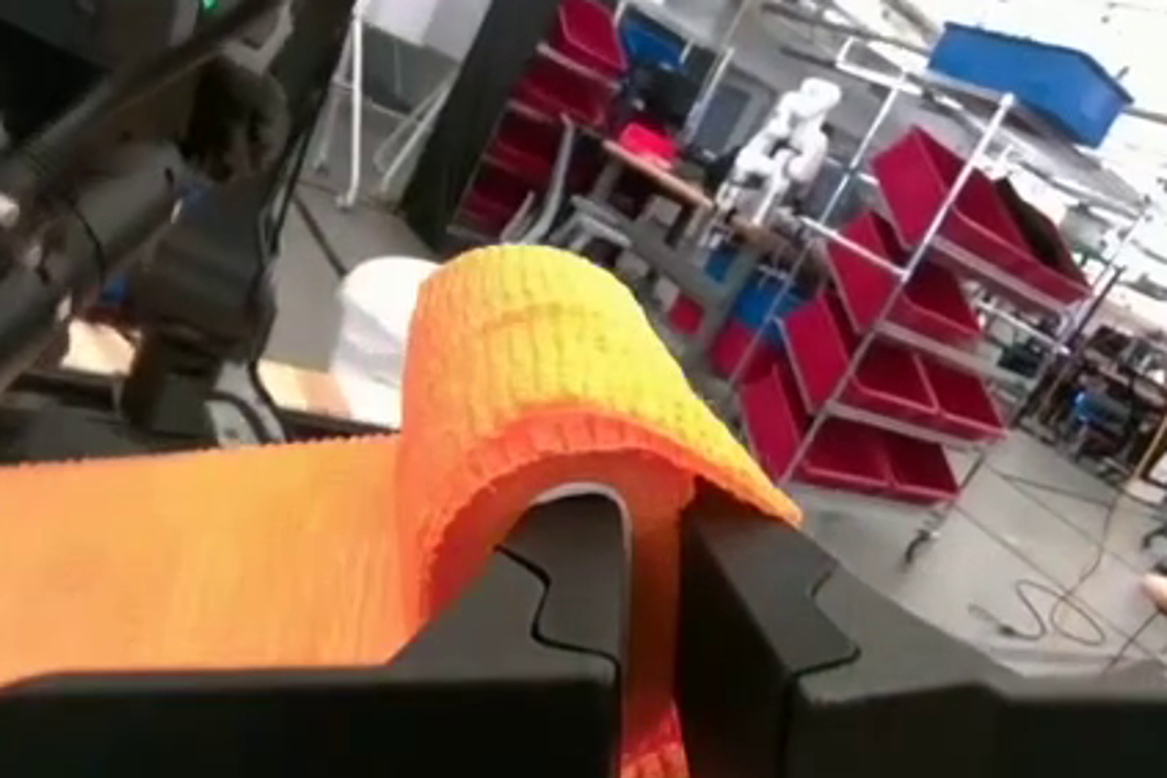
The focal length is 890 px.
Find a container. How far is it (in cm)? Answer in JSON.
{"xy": [1060, 84], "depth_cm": 270.3}
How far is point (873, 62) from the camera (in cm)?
489.5
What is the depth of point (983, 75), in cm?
283.7
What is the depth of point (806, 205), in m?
3.442
